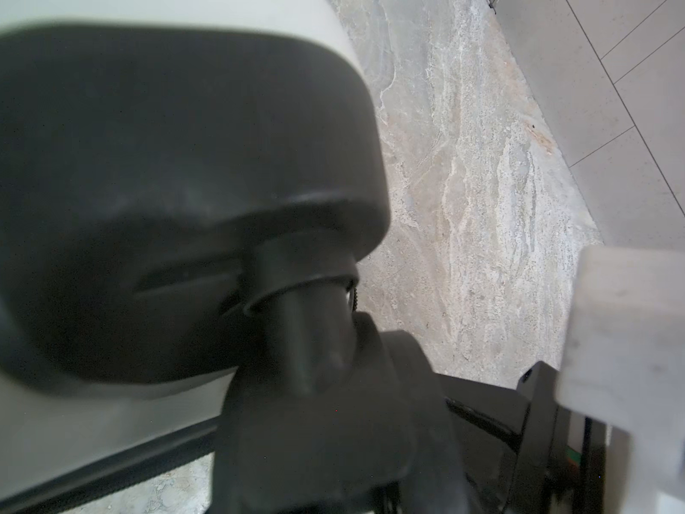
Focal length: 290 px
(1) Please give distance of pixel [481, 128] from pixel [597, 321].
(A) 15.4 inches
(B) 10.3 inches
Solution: (A)
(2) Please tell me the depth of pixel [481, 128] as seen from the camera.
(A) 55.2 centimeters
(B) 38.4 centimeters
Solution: (B)
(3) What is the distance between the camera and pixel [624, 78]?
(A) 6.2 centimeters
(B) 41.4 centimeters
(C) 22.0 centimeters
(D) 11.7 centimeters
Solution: (B)
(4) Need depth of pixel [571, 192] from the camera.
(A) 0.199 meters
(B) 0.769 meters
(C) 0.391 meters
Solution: (C)
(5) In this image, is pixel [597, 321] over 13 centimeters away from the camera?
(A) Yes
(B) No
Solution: (B)
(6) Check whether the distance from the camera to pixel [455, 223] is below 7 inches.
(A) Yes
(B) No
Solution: (B)
